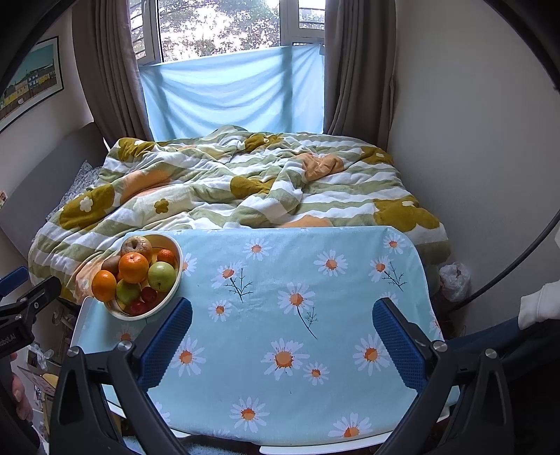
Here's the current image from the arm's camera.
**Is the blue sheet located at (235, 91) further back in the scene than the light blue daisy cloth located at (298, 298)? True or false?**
true

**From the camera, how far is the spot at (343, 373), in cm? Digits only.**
26.2

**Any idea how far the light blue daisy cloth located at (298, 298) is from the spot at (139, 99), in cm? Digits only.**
157.1

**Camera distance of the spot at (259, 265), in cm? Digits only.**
39.7

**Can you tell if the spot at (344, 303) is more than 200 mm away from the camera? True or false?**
true

